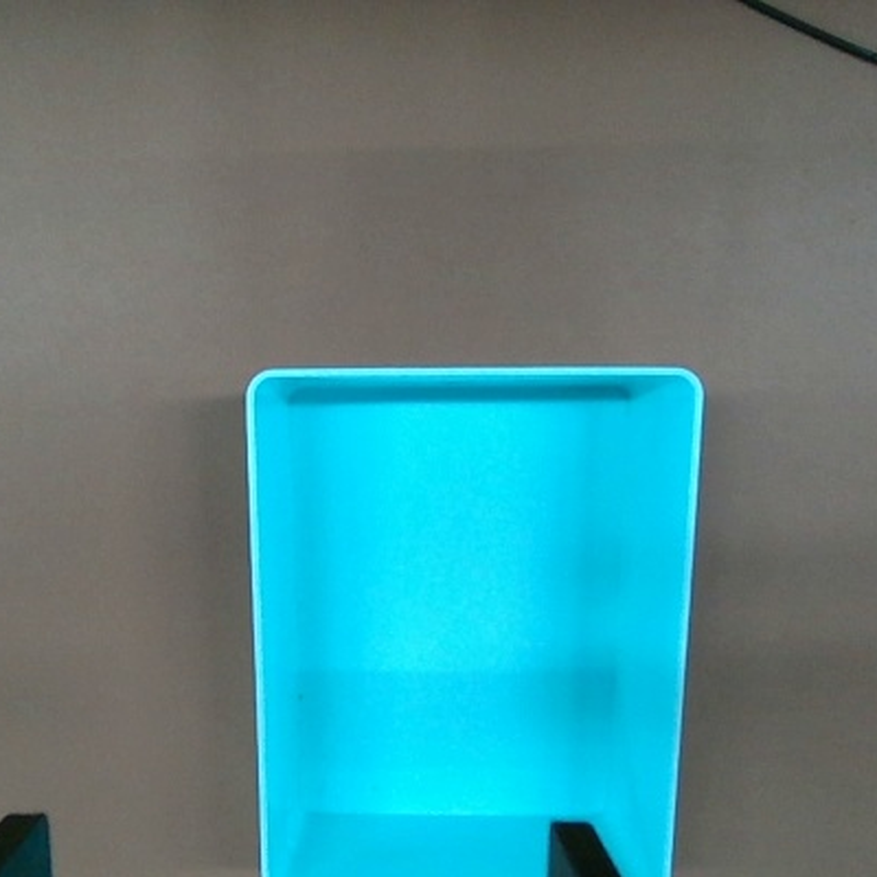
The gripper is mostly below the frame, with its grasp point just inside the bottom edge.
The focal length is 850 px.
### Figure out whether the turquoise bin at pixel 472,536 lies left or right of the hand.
right

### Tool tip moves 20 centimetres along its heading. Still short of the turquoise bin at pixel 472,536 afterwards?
yes

